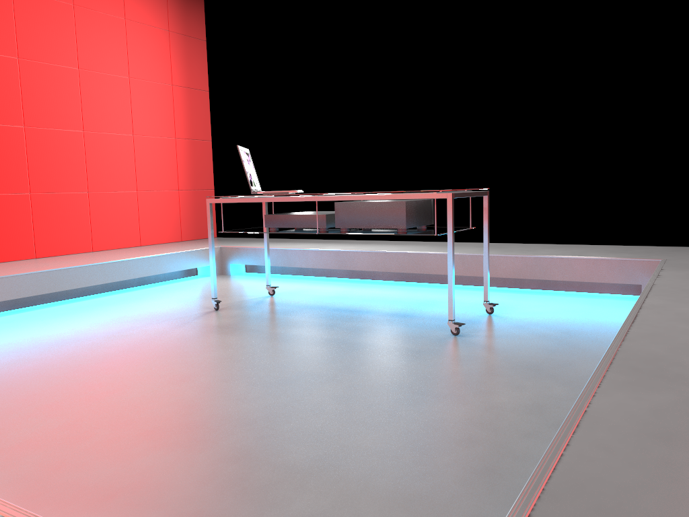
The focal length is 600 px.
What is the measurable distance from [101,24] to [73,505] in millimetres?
4669

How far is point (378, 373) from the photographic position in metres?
2.28

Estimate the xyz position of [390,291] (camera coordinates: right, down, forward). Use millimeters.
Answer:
(319, 226, 4130)

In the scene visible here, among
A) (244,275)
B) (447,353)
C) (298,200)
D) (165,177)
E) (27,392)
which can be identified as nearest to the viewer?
(27,392)

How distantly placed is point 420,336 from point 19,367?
176cm

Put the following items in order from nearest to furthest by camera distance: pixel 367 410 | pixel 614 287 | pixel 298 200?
pixel 367 410
pixel 298 200
pixel 614 287

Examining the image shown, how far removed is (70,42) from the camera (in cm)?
479

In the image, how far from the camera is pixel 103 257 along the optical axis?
4.54 meters

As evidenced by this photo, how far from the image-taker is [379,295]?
157 inches

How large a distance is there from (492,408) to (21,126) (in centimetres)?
414

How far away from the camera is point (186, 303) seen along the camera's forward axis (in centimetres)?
388

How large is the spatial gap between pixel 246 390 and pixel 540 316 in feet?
5.77

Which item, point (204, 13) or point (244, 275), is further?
point (204, 13)

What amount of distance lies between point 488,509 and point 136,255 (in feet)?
12.7

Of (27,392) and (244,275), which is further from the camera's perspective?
(244,275)

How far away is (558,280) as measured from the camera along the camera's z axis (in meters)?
3.74

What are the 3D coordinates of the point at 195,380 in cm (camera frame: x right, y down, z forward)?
(-57, 46, 228)

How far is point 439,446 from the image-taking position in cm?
163

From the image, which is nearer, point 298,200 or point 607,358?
point 607,358

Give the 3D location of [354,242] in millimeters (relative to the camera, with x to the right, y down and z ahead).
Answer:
(86, -145, 5235)

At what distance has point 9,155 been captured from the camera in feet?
14.4

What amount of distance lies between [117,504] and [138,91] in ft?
15.4

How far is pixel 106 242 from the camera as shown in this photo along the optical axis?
202 inches
